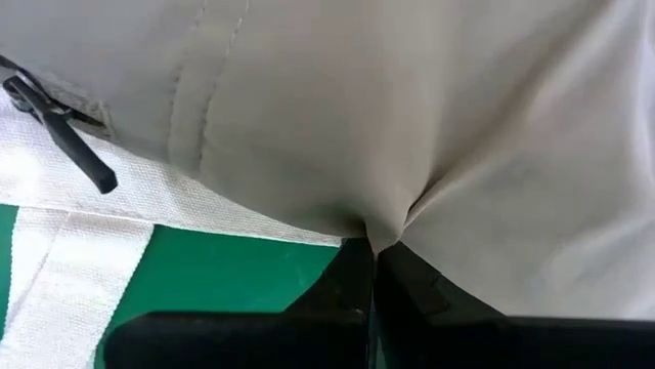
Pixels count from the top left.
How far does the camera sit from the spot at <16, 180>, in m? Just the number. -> 0.097
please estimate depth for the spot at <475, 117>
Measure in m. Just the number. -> 0.129
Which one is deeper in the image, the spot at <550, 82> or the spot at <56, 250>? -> spot at <550, 82>
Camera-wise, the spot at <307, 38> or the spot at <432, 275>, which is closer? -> spot at <432, 275>
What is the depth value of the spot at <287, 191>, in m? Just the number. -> 0.115
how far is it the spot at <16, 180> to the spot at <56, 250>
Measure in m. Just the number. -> 0.024
